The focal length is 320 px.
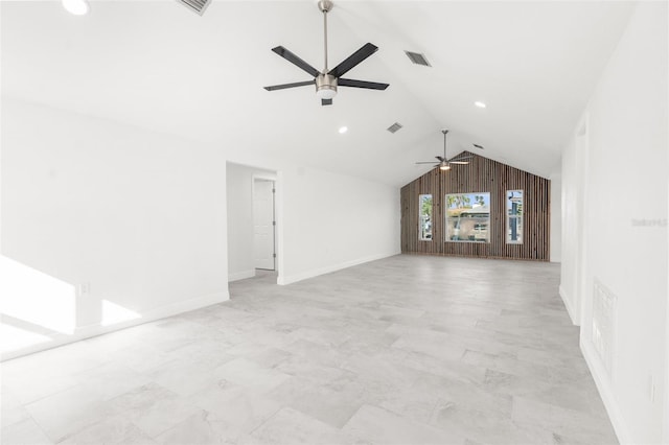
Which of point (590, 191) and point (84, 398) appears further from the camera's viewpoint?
point (590, 191)

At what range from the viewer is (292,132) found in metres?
5.39

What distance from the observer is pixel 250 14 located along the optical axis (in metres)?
2.92

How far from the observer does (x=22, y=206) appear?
310 centimetres

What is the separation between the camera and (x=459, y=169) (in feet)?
34.7

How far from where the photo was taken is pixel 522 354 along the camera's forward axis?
306cm

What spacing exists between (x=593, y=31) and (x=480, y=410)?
8.41 feet

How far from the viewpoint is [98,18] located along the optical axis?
98.4 inches

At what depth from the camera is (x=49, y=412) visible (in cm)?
221

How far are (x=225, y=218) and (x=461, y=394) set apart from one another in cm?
406

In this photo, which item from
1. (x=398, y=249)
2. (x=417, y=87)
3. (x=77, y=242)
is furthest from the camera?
(x=398, y=249)

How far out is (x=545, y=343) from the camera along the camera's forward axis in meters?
3.33

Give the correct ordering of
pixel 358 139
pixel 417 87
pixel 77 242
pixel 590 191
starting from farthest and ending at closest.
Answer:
pixel 358 139 → pixel 417 87 → pixel 77 242 → pixel 590 191

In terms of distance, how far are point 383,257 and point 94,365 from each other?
8382 millimetres

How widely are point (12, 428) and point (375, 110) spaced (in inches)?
216

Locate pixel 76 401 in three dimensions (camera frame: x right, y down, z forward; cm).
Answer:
(-186, 130, 233)

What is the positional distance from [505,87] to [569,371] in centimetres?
286

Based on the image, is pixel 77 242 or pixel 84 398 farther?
pixel 77 242

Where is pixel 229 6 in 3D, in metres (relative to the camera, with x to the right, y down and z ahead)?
(-0.90, -1.86, 2.78)

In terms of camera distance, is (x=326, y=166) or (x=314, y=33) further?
(x=326, y=166)

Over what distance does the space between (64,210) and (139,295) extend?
4.22 ft

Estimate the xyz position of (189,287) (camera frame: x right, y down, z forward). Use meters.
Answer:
(-2.08, 0.94, 4.64)

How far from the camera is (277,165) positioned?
6.20m
